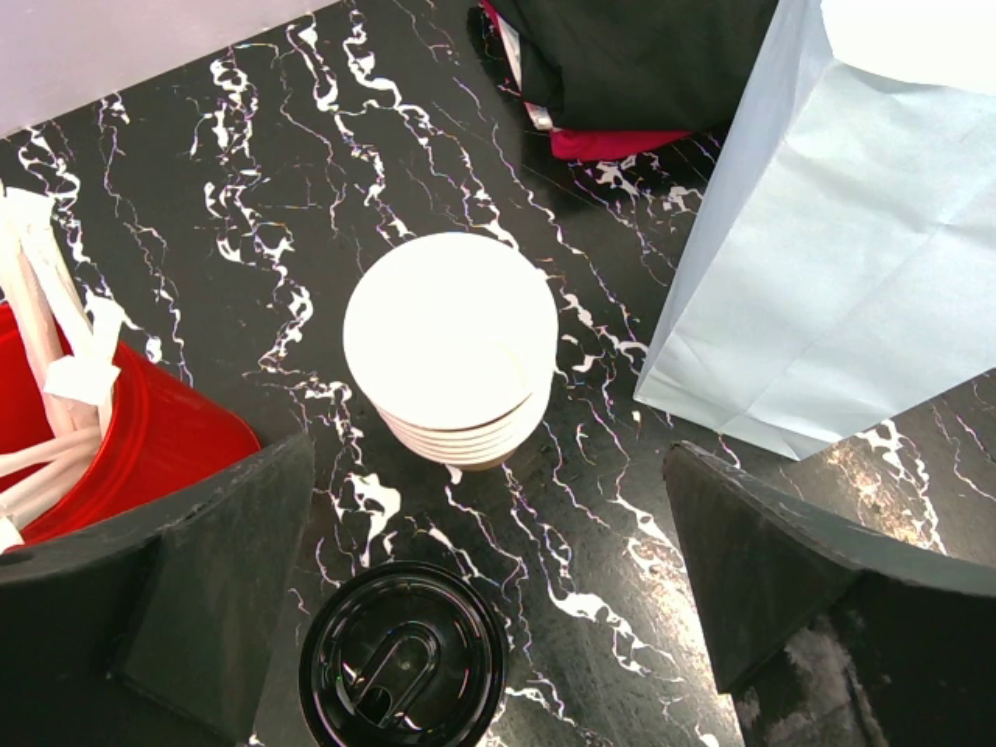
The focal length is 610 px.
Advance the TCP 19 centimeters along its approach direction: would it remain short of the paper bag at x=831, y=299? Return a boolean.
false

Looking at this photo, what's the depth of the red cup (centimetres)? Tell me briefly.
Estimated at 27.9 centimeters.

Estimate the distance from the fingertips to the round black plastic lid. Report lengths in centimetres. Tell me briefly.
Roughly 17.6 centimeters.

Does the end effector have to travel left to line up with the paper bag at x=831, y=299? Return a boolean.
false

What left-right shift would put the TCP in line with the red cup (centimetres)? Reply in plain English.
15.3 centimeters to the left to line up with the red cup.

